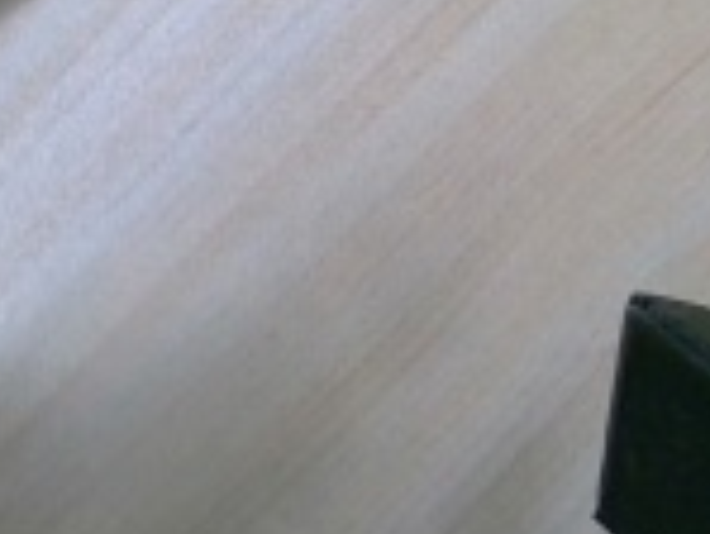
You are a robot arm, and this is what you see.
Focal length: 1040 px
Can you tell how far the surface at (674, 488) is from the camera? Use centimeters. 9.6
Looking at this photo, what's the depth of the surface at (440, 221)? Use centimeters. 14.1
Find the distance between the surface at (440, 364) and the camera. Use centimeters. 13.8
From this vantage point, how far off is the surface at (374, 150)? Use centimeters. 14.0
